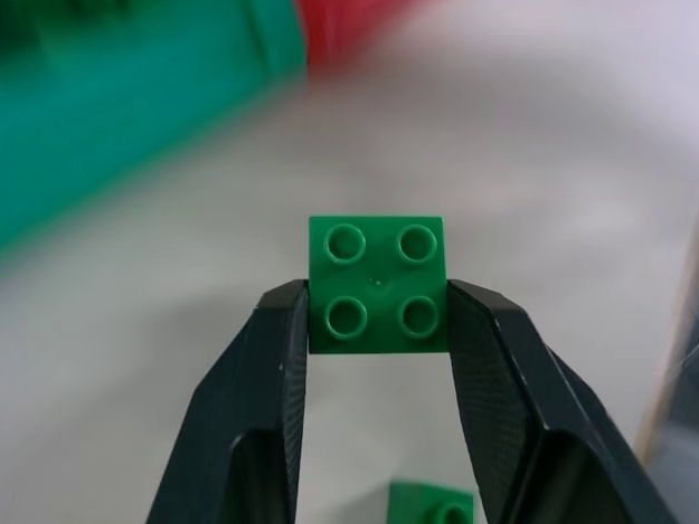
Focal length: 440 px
What depth would a depth sensor at the camera report for the point at (358, 446)? (Unit: inches) Answer in JSON.
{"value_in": 4.2}
What depth would a depth sensor at the camera report for the point at (535, 341)? (Unit: inches) Answer in JSON.
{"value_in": 2.8}
What depth would a depth sensor at the camera report for the point at (399, 289)? (Unit: inches) Answer in JSON.
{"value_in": 3.8}
What depth would a depth sensor at the camera report for the point at (366, 497)? (Unit: inches) Answer in JSON.
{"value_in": 4.5}
What depth would a depth sensor at the camera report for the point at (215, 377)? (Unit: inches) Answer in JSON.
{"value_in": 2.7}
What depth would a depth sensor at the camera report for the point at (285, 364)? (Unit: inches) Answer in JSON.
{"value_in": 2.7}
Tell me the distance between the camera and the point at (105, 406). (Unit: inches) Answer in JSON.
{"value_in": 4.5}
Could you tell me how far apart the point at (285, 364) and the point at (358, 446) really are? (Unit: inches) Answer in JSON.
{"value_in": 1.9}
